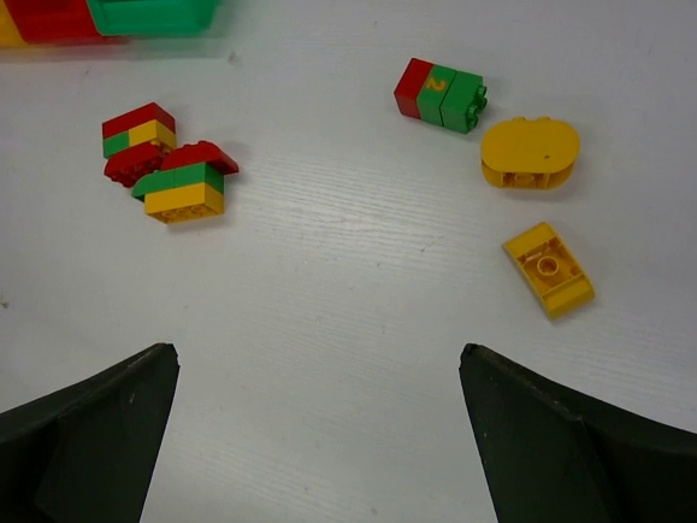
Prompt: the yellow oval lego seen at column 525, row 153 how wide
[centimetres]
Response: It's about 6.1 centimetres across.

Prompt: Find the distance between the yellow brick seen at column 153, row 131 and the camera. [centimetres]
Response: That's 44.0 centimetres.

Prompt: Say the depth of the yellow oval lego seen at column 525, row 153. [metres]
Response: Close to 0.320 metres.

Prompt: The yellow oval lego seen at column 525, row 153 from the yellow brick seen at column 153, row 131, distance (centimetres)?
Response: I get 32.2 centimetres.

